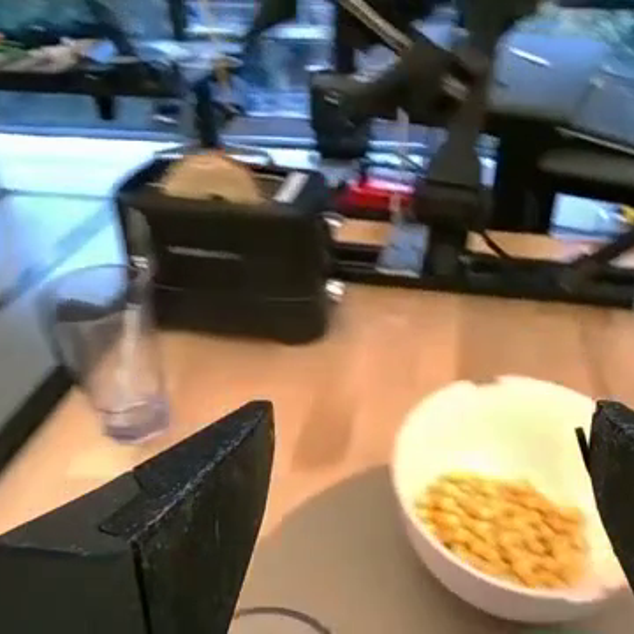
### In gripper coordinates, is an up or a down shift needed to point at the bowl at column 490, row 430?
down

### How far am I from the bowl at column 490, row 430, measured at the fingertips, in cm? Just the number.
37.2

